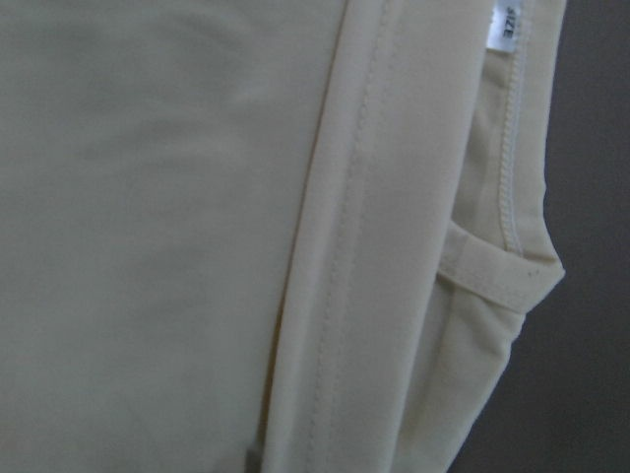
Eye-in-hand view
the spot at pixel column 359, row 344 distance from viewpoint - 148 millimetres
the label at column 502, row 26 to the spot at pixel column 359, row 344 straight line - 119 millimetres
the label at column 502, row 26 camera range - 157 millimetres
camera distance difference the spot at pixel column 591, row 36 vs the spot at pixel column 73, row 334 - 32 millimetres
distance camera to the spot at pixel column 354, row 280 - 146 millimetres
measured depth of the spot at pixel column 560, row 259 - 165 millimetres
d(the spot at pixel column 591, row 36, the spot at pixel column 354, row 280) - 123 millimetres
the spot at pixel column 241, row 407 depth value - 144 millimetres
